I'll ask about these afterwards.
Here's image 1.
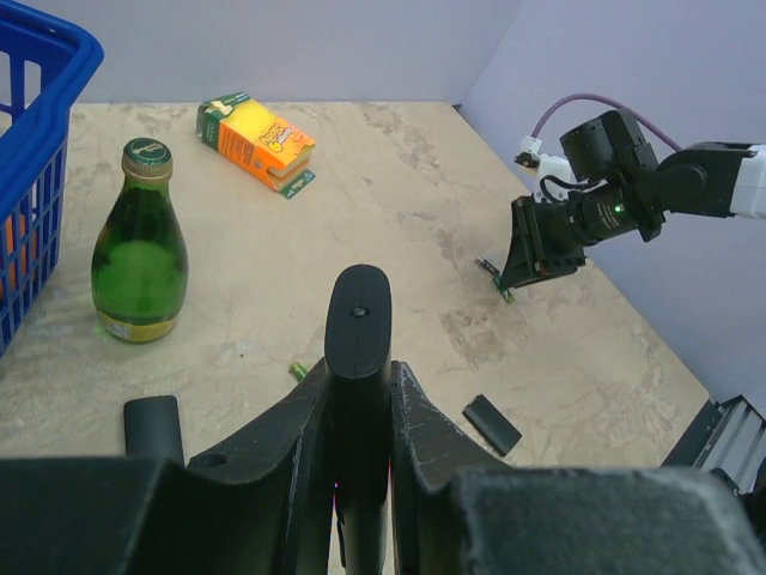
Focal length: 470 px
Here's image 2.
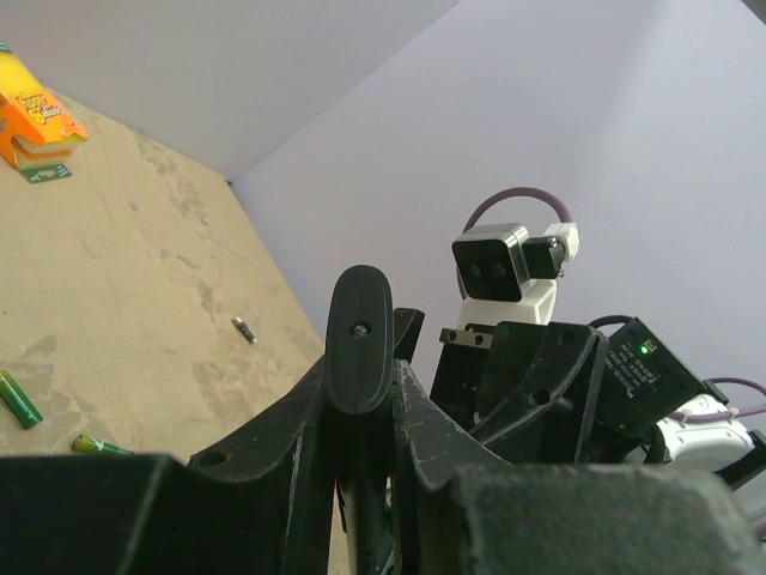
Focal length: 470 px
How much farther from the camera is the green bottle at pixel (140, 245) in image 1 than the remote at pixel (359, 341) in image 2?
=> 8.5 in.
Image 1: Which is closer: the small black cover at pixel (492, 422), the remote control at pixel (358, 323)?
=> The remote control.
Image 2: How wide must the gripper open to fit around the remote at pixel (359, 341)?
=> 0.6 in.
